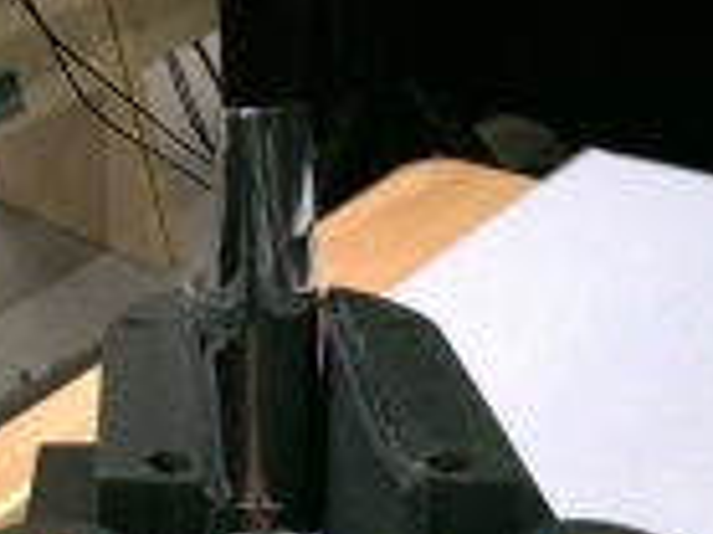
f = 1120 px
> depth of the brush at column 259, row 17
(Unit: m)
I'd estimate 0.087 m.
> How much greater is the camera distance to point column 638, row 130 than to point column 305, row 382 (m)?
Depth difference is 1.358 m.
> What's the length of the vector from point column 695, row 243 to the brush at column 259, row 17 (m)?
Straight line: 0.423 m.
